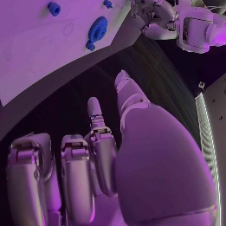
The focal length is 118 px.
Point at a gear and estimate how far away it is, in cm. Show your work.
Position in the image: (98, 31)
Edges: (91, 40), (105, 19)
Span in pixels = sqrt((105 - 91)^2 + (40 - 19)^2) = 25 px
Physical span ≈ 5.6 cm
Distance = focal length * physical span / span in pixels = 118 * 5.6 / 25 = 26.4 cm
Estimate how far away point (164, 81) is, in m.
1.685
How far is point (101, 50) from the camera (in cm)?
42.6
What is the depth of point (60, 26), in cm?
15.9
